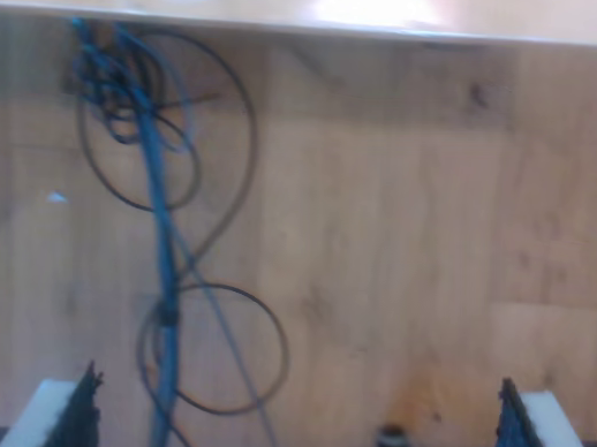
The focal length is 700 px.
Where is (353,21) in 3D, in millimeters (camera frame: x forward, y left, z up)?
(361, -28, 104)

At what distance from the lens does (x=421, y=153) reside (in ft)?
1.483

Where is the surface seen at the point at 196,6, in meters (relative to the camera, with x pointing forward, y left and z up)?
(0.357, 0.052, 0.110)

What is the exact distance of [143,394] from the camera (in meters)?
0.480

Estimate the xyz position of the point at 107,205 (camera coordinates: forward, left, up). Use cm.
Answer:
(45.5, 12.3, 1.2)

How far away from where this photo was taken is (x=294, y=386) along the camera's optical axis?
18.93 inches

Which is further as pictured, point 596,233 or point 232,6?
point 596,233

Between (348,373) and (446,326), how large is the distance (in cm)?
7.4

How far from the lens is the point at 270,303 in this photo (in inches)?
18.43

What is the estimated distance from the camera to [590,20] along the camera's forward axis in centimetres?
36.5

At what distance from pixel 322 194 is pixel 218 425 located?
6.91 inches

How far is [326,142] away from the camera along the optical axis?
1.473 ft

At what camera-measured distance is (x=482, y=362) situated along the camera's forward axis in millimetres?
481

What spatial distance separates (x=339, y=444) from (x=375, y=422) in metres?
0.029

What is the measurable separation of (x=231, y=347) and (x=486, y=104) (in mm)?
231

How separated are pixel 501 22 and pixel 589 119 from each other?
125mm

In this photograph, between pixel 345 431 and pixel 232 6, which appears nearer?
pixel 232 6

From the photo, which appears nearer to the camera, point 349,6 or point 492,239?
point 349,6

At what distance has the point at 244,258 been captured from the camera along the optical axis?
1.515 feet

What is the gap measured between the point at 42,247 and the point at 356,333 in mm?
214

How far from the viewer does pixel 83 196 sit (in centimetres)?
45.3
